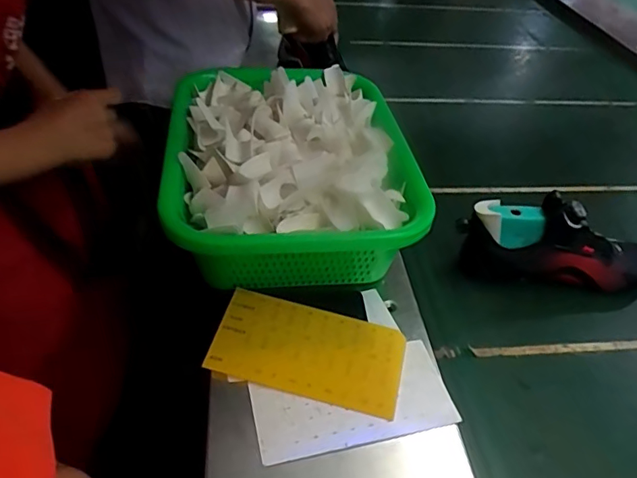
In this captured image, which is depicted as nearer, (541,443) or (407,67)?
(541,443)

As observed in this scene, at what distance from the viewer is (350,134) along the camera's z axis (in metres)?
0.651

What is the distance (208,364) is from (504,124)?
0.873m

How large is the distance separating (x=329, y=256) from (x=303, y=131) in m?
0.178

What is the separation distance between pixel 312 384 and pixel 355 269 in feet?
0.466

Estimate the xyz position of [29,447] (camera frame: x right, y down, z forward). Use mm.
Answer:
(-182, 131, 313)

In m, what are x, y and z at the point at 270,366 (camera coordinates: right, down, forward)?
(-0.048, 0.127, 0.496)

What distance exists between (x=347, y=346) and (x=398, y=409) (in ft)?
0.264

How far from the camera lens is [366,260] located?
55.5 cm

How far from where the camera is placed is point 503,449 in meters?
0.497

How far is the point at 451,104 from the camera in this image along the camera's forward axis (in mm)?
1078

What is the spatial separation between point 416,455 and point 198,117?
475 millimetres

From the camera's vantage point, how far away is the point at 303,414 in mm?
470

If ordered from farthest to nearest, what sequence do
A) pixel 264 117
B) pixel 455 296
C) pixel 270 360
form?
pixel 455 296
pixel 264 117
pixel 270 360

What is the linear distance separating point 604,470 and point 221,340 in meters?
0.396

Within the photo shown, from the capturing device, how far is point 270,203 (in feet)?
1.803

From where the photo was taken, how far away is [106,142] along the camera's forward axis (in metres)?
0.504

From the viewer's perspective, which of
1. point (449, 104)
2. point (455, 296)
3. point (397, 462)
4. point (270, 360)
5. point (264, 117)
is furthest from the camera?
point (449, 104)

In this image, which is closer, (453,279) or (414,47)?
(453,279)

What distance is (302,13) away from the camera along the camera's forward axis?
85.6 centimetres

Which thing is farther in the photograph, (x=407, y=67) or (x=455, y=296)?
(x=407, y=67)

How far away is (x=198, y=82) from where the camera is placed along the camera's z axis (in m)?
0.710

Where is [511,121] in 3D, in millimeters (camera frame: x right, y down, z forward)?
(423, -258, 1090)
